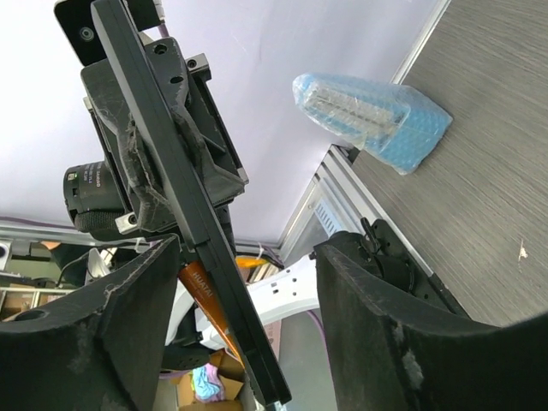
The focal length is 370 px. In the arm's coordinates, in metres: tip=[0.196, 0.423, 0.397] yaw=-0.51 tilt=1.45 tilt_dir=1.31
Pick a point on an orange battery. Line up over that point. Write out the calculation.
Orange battery: pixel (199, 293)
Where the gripper would land: right of the picture
Error right in the picture ≈ 0.001 m
Error up in the picture ≈ -0.020 m
Picture right, in the arm's axes = (cos(yaw), sin(yaw)) = (cos(-0.51), sin(-0.51)) = (0.873, -0.488)
Picture up, in the arm's axes = (-sin(yaw), cos(yaw)) = (0.488, 0.873)
Move = error right * picture right + error up * picture up = 0.001 * (0.873, -0.488) + (-0.020) * (0.488, 0.873) = (-0.009, -0.018) m
Target = tip + move = (0.196, 0.423) + (-0.009, -0.018) = (0.187, 0.405) m
Distance to move = sqrt((-0.009)^2 + (-0.018)^2) = 0.02012 m
Already lined up (within 0.02 m)? 0.02012 >= 0.02, so no
